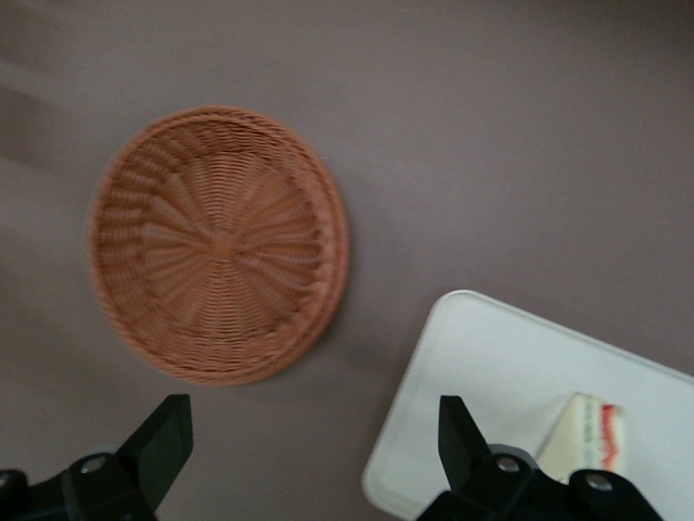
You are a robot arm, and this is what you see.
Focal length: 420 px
Measured from the camera, point column 277, row 48 is forty-eight centimetres away.
The segment joining point column 325, row 343 and point column 406, row 244 has a length of fourteen centimetres.
Seen from the camera, point column 306, row 244 lies at a depth of forty-seven centimetres.
